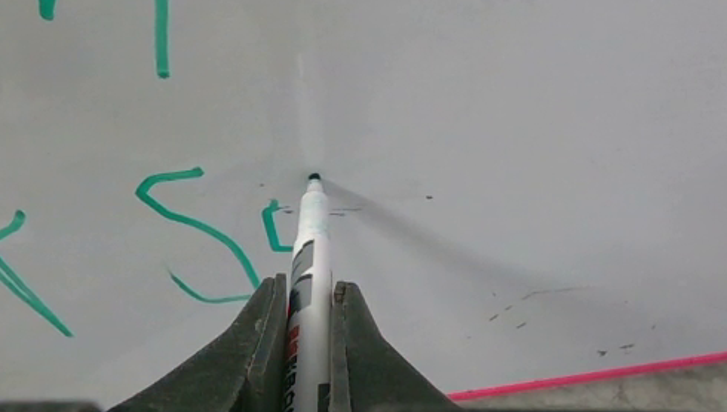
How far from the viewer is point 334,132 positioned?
186 mm

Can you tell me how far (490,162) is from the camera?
19.9cm

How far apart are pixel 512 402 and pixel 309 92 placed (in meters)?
0.209

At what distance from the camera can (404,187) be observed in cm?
20.4

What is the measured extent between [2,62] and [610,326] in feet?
0.786

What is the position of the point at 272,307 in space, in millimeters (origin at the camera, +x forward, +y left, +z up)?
(124, 18, -20)

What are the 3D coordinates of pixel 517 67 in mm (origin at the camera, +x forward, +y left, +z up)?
(175, -41, 37)

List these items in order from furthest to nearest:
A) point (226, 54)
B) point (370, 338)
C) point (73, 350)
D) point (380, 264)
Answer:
point (73, 350) > point (380, 264) > point (226, 54) > point (370, 338)

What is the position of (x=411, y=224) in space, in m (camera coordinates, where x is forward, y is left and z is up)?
(0.217, -0.016, -0.006)

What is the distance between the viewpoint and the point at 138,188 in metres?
0.195

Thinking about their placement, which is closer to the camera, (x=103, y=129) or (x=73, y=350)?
(x=103, y=129)

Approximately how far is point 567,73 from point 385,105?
1.98 inches

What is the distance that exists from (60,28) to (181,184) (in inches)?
2.27

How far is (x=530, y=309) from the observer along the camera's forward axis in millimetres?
256

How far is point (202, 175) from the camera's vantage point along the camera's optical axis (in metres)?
0.193

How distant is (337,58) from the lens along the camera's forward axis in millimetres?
168

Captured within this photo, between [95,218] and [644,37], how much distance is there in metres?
0.170

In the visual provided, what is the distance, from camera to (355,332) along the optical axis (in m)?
0.110

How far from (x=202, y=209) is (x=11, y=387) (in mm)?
143

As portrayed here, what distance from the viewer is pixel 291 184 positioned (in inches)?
7.83

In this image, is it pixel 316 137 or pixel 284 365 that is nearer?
pixel 284 365

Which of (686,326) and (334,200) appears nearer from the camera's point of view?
(334,200)

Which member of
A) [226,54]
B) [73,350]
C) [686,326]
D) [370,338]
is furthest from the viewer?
[686,326]
